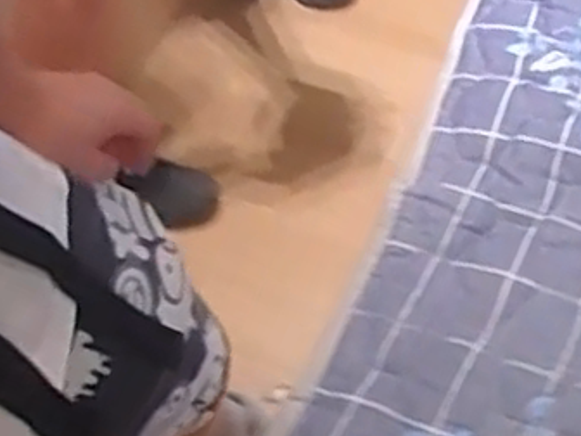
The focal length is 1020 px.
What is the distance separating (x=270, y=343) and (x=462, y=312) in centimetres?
58.7

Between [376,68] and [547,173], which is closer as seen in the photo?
[547,173]

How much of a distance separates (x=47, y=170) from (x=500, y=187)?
2.022 feet

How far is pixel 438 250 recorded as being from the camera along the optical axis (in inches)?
43.94

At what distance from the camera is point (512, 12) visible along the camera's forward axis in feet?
4.342

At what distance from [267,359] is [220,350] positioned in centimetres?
64.3

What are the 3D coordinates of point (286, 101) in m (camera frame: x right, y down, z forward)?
(-0.007, -0.226, 1.978)

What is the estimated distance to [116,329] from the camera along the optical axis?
740 millimetres

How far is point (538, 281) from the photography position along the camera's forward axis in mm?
1077

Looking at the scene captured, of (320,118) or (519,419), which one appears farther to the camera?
(320,118)

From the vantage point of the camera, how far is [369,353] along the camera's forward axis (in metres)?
1.056

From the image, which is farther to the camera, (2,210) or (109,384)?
(109,384)

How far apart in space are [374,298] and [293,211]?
0.747m

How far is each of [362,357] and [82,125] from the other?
1.473ft

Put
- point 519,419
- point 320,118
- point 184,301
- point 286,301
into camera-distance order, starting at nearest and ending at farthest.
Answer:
point 184,301 < point 519,419 < point 286,301 < point 320,118

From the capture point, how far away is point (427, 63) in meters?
2.081

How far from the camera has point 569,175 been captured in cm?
115.1

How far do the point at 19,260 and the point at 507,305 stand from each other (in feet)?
1.916

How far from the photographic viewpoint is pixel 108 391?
0.734m

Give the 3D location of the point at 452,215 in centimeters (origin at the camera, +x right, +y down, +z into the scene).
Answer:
(18.1, -0.2, 113.3)

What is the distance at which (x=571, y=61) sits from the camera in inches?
49.31

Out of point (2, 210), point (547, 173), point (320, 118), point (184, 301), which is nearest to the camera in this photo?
point (2, 210)

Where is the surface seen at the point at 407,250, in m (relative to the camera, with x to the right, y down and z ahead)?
(0.128, 0.035, 1.117)
